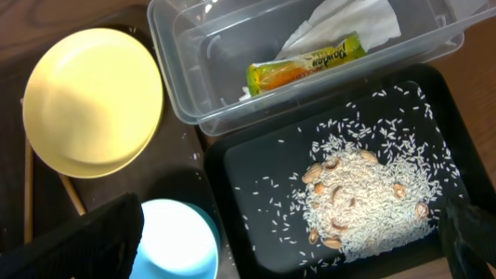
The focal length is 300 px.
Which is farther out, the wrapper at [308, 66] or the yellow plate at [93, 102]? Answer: The yellow plate.
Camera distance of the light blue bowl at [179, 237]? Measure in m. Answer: 0.348 meters.
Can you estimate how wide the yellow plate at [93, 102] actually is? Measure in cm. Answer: 18.7 centimeters.
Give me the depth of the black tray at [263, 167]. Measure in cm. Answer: 35.2 centimeters.
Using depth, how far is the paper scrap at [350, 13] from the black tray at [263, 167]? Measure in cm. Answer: 20.0 centimeters.
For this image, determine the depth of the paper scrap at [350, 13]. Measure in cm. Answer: 33.3 centimeters.
